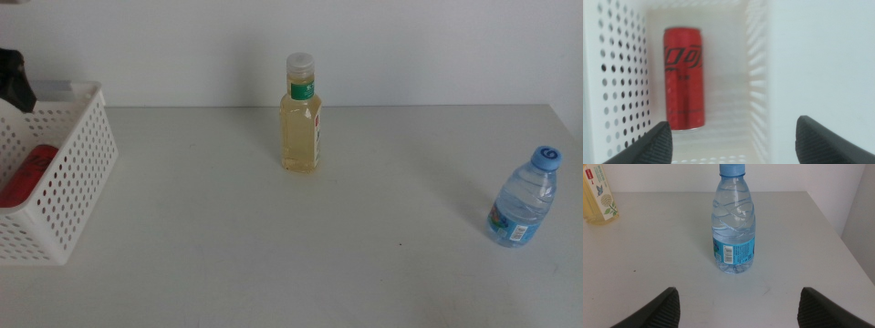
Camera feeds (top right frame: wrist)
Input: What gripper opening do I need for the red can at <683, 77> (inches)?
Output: 1.9
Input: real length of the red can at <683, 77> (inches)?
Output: 5.1
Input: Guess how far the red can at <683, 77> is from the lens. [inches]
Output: 10.3
